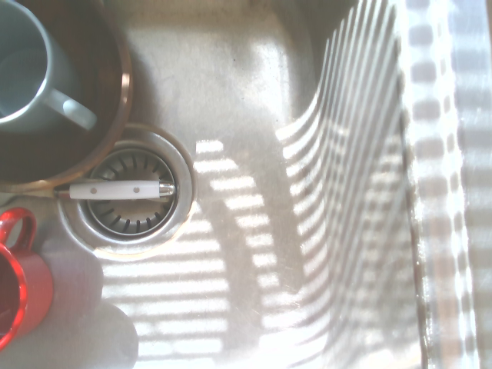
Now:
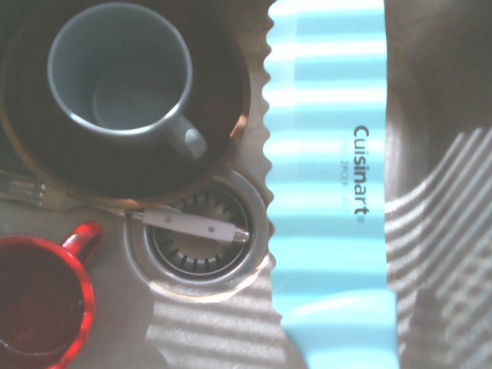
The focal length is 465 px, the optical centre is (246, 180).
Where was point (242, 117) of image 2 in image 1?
[124, 76]
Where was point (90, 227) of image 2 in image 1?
[12, 213]
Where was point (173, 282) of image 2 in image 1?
[115, 245]
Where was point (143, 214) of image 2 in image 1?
[69, 191]
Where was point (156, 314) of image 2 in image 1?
[106, 276]
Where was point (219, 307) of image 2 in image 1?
[160, 257]
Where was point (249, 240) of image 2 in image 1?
[176, 191]
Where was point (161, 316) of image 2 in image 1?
[111, 277]
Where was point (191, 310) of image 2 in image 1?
[136, 265]
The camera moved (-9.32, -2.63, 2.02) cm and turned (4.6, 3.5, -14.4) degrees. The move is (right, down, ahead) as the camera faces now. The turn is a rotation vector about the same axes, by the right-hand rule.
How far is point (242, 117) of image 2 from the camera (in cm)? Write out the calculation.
Match in image 1: (124, 76)
Lens distortion: small
With the camera's turn undone = (124, 76) rotated by (-4.6, -3.5, 14.4) degrees = (121, 82)
Parallax in x = 121 - 242 = -121 px
Pixels from centre = 121 - 246 = -125 px
Depth = (focal length * move right - pixels from centre * move ahead) / parallax = (465 * (-9.32) - (-125) * 2.02) / (-121) = (-4333.8 - (-252.5)) / (-121) = -4081.3 / (-121) = 33.7 cm
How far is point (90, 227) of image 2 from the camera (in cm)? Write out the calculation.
Match in image 1: (12, 213)
Lens distortion: small
With the camera's turn undone = (12, 213) rotated by (-4.6, -3.5, 14.4) degrees = (-31, 187)
Parallax in x = -31 - 90 = -121 px
Pixels from centre = -31 - 246 = -277 px
Depth = (focal length * move right - pixels from centre * move ahead) / parallax = (465 * (-9.32) - (-277) * 2.02) / (-121) = (-4333.8 - (-559.54)) / (-121) = -3774.26 / (-121) = 31.2 cm
